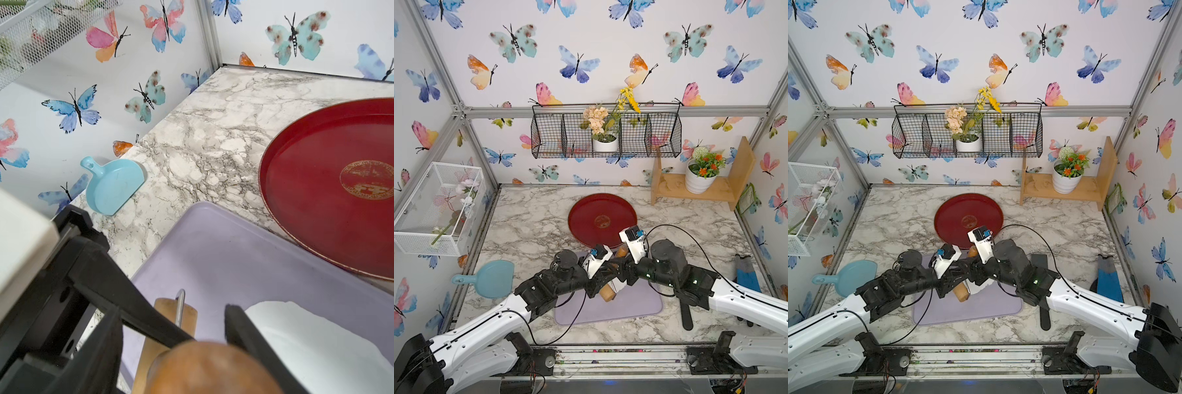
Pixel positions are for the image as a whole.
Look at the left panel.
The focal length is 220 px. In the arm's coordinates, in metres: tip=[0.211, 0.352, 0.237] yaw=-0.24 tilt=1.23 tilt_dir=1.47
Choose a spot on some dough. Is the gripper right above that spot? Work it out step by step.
Dough: pixel (311, 344)
Going straight down, the gripper lands at: (178, 328)
Gap right in the picture ≈ 0.082 m
Gap up in the picture ≈ 0.026 m (measured parallel to the ground, though from here the point appears below the landing spot)
Picture right, in the arm's axes = (cos(yaw), sin(yaw)) = (cos(-0.24), sin(-0.24)) = (0.971, -0.238)
Picture up, in the arm's axes = (-sin(yaw), cos(yaw)) = (0.238, 0.971)
Move = gap right · picture right + gap up · picture up = 0.082 · (0.971, -0.238) + 0.026 · (0.238, 0.971) = (0.086, 0.006) m
New position = tip + move = (0.211, 0.352) + (0.086, 0.006) = (0.297, 0.358) m
Length of the move = √(0.086² + 0.006²) = 0.086 m
Lined up (within 0.02 m)? 0.086 ≥ 0.02, so no
